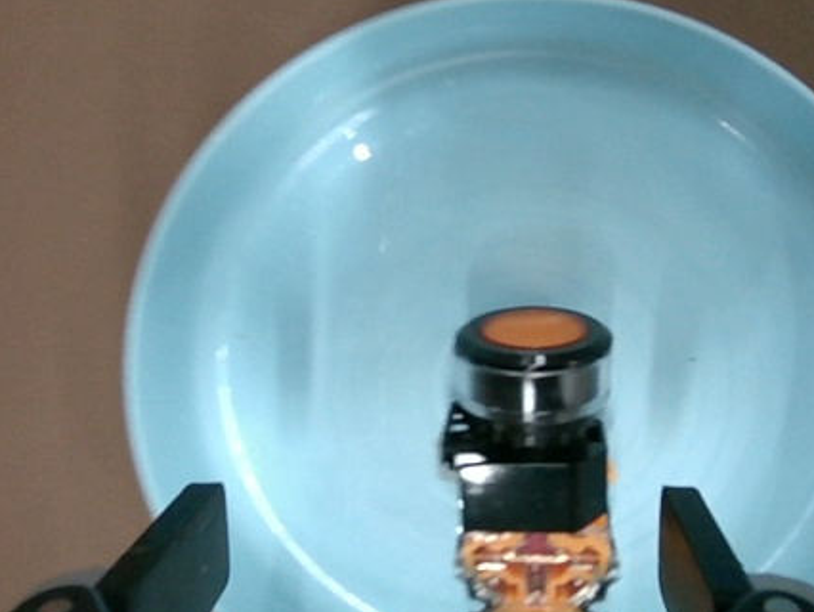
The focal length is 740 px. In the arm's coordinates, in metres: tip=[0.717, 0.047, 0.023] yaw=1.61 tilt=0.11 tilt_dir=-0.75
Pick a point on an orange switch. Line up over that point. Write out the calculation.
Orange switch: pixel (532, 450)
Spot straight below the gripper: (456, 485)
Offset right in the image ~ 0.020 m
Offset up in the image ~ 0.019 m
Image right, in the arm's axes = (cos(yaw), sin(yaw)) = (cos(1.61), sin(1.61)) = (-0.039, 0.999)
Image up, in the arm's axes = (-sin(yaw), cos(yaw)) = (-0.999, -0.039)
Move = offset right * image right + offset up * image up = 0.020 * (-0.039, 0.999) + 0.019 * (-0.999, -0.039) = (-0.020, 0.019) m
Target = tip + move = (0.717, 0.047) + (-0.020, 0.019) = (0.697, 0.066) m
Distance to move = sqrt((-0.020)**2 + 0.019**2) = 0.028 m
Lined up before the move (within 0.02 m)? 0.028 >= 0.02, so no
